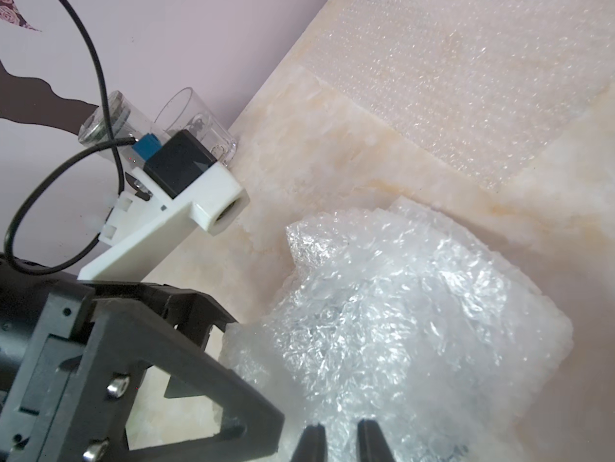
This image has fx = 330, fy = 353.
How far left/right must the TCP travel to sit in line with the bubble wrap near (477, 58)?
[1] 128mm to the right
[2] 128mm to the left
[1] 128mm to the right
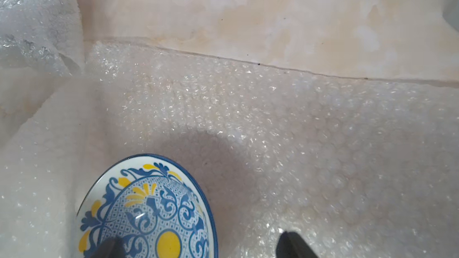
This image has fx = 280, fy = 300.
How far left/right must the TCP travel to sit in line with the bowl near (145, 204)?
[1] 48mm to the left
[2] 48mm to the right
[1] 48mm to the left
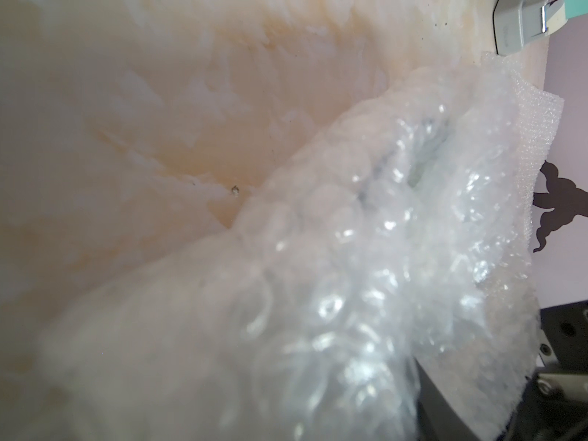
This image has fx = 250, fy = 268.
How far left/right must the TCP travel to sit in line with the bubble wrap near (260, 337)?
15mm to the left
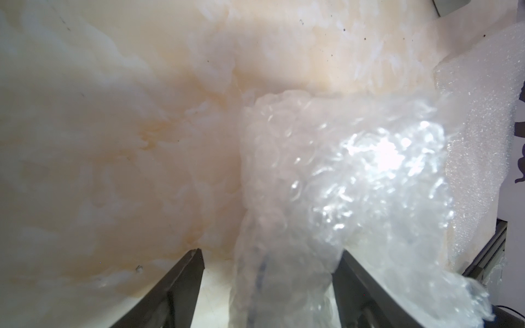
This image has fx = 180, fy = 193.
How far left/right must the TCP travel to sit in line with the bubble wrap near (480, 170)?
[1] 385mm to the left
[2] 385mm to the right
[2] 385mm to the right
